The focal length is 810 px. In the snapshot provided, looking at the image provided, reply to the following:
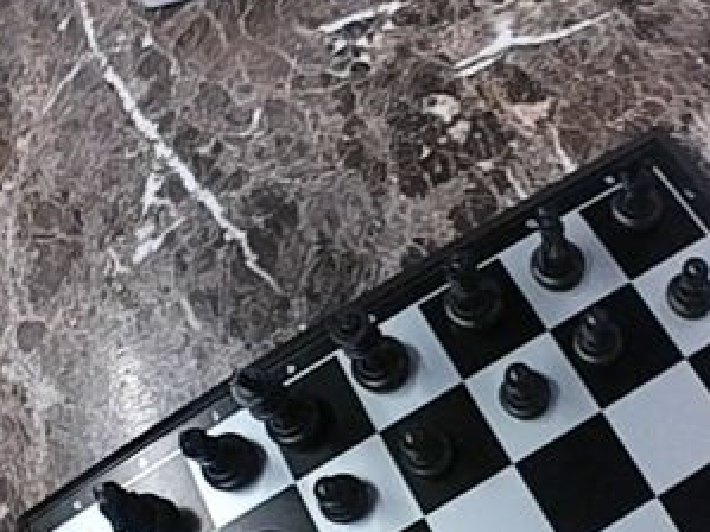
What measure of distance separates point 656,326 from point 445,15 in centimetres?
17.6

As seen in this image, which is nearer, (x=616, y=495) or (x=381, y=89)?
(x=616, y=495)

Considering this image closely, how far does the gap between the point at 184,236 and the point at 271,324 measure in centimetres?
6.2

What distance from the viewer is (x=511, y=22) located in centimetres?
33.6

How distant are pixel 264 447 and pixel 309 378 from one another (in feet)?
0.090

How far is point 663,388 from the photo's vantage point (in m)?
0.233

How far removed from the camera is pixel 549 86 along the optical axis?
12.41 inches

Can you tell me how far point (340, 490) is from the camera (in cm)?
23.5

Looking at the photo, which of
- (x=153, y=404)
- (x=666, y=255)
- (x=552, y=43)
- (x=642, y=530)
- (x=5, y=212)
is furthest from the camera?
(x=5, y=212)

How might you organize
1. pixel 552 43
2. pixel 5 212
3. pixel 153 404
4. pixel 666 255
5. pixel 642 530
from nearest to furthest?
pixel 642 530 → pixel 666 255 → pixel 153 404 → pixel 552 43 → pixel 5 212

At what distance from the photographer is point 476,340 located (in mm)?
259

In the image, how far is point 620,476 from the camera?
0.740ft

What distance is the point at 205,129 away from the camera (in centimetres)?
35.9

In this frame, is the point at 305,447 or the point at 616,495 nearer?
the point at 616,495

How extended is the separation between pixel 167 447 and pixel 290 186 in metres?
0.116

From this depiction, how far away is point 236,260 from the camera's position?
1.056ft

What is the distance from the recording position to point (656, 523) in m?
0.216

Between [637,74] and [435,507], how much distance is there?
0.187 metres

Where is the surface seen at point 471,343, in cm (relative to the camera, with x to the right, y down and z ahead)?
(3.7, 2.5, 25.9)

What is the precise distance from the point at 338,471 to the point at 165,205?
15.2 cm

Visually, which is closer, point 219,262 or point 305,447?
point 305,447

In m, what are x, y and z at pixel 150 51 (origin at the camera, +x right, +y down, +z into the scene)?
(-0.103, -0.110, 0.397)

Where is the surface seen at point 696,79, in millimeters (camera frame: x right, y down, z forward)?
(132, -77, 298)
